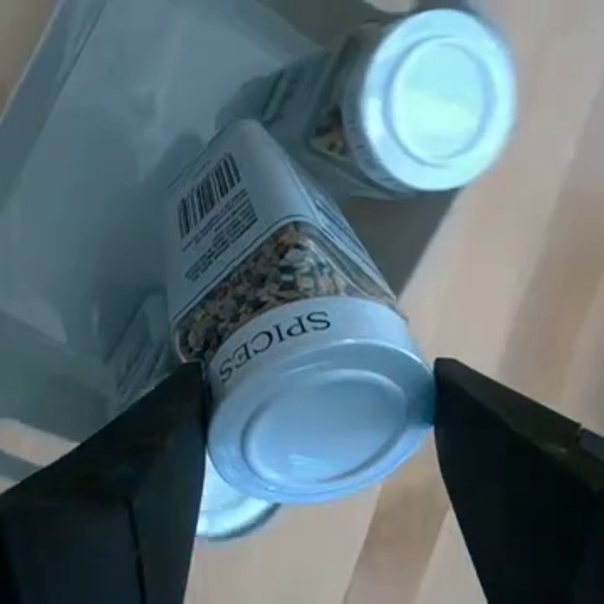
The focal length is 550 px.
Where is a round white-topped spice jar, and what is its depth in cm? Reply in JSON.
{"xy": [289, 321], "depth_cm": 9.9}
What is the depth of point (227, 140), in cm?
16.0
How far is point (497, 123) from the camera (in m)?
0.145
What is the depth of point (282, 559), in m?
0.291
